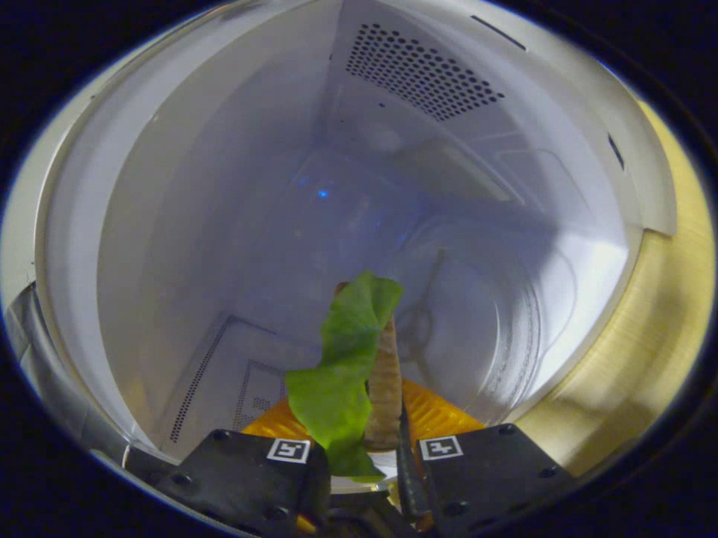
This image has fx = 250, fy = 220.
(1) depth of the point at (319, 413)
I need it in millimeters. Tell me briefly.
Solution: Maybe 71 mm.
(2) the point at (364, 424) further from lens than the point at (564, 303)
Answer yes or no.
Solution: No.
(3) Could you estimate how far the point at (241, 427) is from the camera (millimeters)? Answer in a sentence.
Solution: It's 145 mm away.
